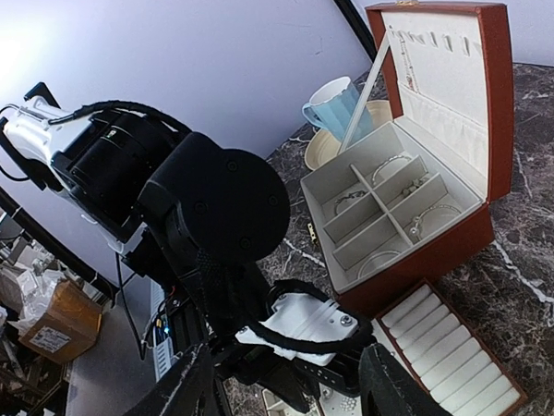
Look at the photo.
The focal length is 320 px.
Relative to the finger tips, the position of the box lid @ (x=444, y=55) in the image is higher.
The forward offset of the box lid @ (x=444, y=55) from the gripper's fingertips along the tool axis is 23.2 centimetres.
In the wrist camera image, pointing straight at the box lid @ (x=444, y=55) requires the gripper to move up.
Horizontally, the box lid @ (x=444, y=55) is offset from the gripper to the right.
